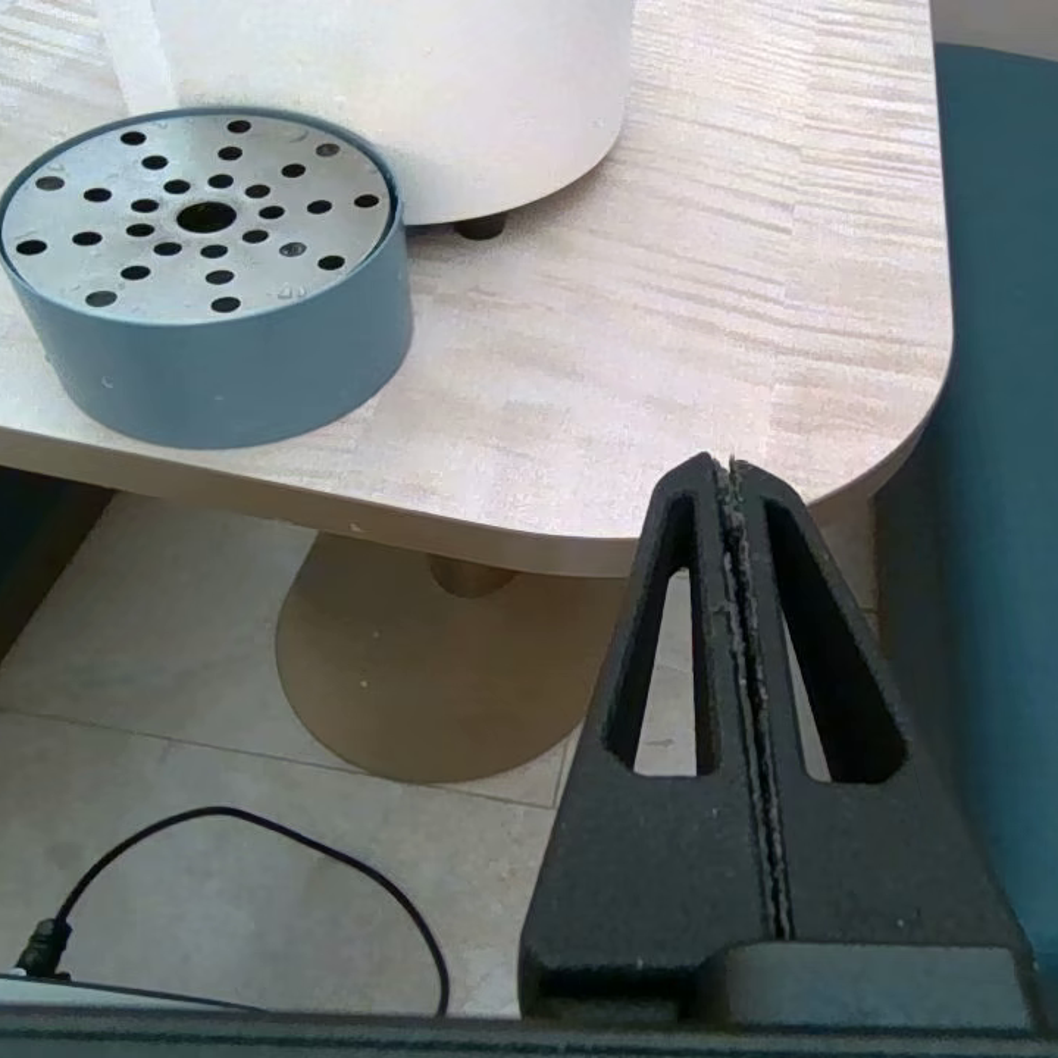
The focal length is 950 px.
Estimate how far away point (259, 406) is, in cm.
29.2
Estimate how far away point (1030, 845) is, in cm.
57.7
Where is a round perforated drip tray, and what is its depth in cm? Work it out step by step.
Position in the image: (203, 279)
Opposite edges: (16, 296), (407, 259)
Size in the image = √((407 − 16)² + (296 − 259)²) = 393 px
True size ≈ 11.3 cm
Distance from the camera = focal length × true size ÷ size in the image = 950 × 11.3 ÷ 393 = 27.3 cm
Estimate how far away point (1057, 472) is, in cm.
75.3
